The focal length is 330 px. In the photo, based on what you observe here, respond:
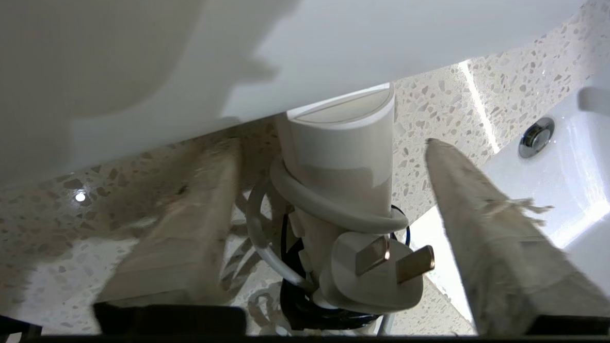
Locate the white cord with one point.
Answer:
[331, 208]

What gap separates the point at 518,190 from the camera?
466mm

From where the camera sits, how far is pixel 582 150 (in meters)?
0.453

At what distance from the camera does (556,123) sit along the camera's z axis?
1.380 ft

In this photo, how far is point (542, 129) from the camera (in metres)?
0.421

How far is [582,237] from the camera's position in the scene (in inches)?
20.87

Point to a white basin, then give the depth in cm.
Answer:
(583, 151), 45.4 cm

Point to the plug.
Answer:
(377,275)
